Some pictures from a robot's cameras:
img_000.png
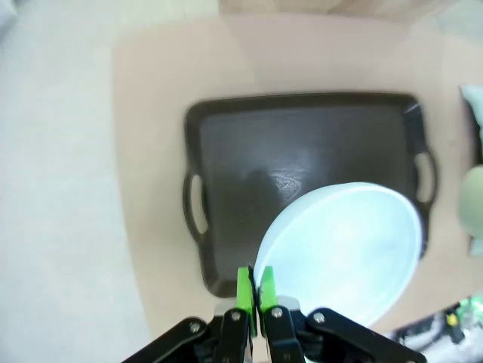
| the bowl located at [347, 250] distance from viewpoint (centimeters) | 15.8 |
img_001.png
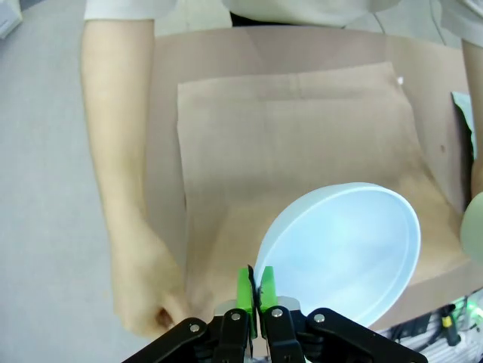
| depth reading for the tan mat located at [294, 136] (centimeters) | 43.8 |
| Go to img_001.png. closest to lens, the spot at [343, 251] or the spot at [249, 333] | spot at [249, 333] |
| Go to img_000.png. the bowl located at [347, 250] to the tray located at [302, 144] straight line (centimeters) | 26.5 |
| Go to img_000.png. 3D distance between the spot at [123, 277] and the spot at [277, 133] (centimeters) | 32.3 |
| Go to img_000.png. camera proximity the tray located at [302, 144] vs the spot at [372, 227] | spot at [372, 227] |
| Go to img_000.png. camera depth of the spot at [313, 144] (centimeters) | 40.2 |
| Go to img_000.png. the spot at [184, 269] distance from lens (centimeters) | 39.7 |
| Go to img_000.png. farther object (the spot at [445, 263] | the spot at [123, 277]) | spot at [445, 263] |
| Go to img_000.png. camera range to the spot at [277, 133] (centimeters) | 39.8 |
